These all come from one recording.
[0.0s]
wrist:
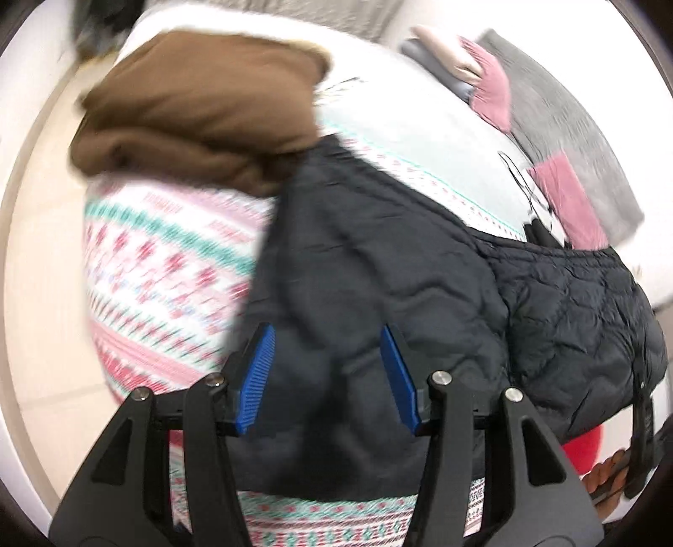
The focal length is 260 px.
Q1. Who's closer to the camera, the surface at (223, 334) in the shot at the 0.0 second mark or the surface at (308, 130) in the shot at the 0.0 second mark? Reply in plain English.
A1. For the surface at (223, 334) in the shot at the 0.0 second mark versus the surface at (308, 130) in the shot at the 0.0 second mark, closer to the camera is the surface at (223, 334) in the shot at the 0.0 second mark.

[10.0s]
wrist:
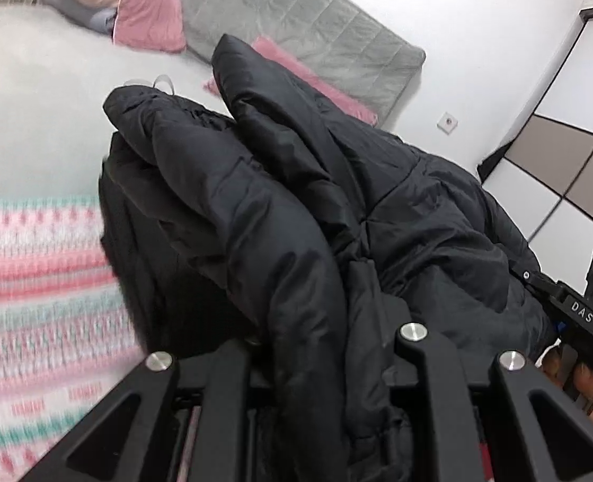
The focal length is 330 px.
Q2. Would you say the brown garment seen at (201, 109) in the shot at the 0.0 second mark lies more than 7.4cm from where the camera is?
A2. yes

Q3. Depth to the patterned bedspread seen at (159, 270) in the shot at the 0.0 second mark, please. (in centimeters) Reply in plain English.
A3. The z-distance from the camera to the patterned bedspread seen at (159, 270) in the shot at the 0.0 second mark is 16.5cm.

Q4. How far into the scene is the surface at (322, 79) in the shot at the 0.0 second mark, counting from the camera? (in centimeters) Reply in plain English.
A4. The range from the camera to the surface at (322, 79) in the shot at the 0.0 second mark is 37.6cm.

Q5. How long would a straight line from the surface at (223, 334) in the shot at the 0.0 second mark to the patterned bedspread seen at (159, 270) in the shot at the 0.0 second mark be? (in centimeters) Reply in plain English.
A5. Taking depth into account, the surface at (223, 334) in the shot at the 0.0 second mark and the patterned bedspread seen at (159, 270) in the shot at the 0.0 second mark are 6.9cm apart.

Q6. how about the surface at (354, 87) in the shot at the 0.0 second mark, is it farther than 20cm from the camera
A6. yes

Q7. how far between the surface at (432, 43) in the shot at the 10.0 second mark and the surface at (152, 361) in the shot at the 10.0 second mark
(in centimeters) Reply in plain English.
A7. distance from the surface at (432, 43) in the shot at the 10.0 second mark to the surface at (152, 361) in the shot at the 10.0 second mark is roughly 171.3cm

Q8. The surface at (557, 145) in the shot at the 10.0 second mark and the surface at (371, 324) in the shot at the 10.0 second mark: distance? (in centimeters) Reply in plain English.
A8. A straight line from the surface at (557, 145) in the shot at the 10.0 second mark to the surface at (371, 324) in the shot at the 10.0 second mark would be 150.5cm long.

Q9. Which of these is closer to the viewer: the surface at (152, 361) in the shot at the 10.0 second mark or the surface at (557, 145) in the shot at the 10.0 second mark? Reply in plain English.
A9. Of the two, the surface at (152, 361) in the shot at the 10.0 second mark and the surface at (557, 145) in the shot at the 10.0 second mark, the one nearest the camera is the surface at (152, 361) in the shot at the 10.0 second mark.

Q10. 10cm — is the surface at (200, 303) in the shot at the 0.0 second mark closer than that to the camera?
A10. no

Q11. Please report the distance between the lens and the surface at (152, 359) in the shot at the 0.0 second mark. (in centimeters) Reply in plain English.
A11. From the lens, the surface at (152, 359) in the shot at the 0.0 second mark is about 13.8cm away.

